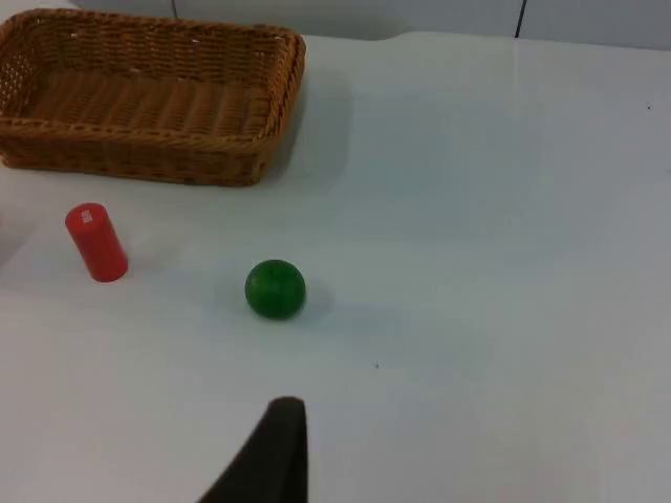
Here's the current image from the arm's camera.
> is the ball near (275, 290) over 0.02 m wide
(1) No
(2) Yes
(2)
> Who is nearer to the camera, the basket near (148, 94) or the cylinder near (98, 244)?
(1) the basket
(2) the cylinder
(2)
